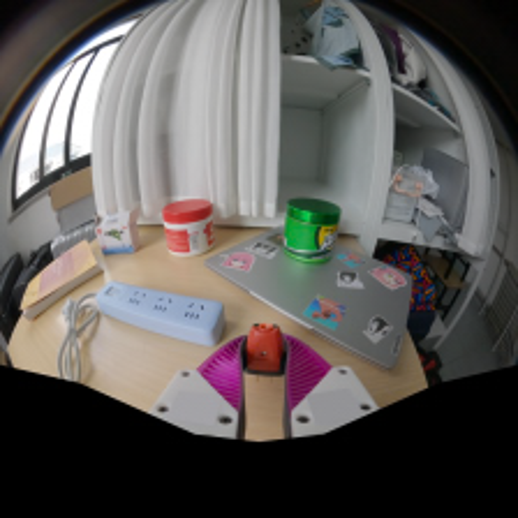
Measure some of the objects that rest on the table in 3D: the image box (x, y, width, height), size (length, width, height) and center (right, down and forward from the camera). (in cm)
1. blue power strip: [97, 282, 127, 65], [18.3, 4.4, 3.2], [-12.9, 6.7, 21.7] cm

